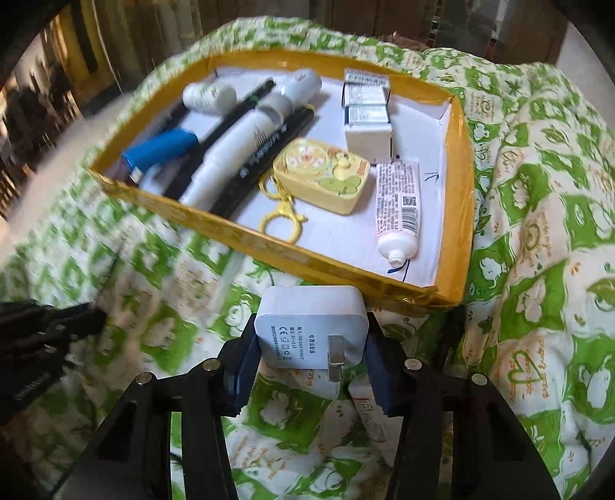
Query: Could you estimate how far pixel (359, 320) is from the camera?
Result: 0.095 m
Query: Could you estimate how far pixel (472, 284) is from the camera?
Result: 0.133 m
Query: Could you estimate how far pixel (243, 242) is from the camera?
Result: 0.129 m
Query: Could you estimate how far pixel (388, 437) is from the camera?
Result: 0.088 m
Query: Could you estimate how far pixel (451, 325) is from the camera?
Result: 0.130 m
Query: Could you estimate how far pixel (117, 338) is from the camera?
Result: 0.121 m
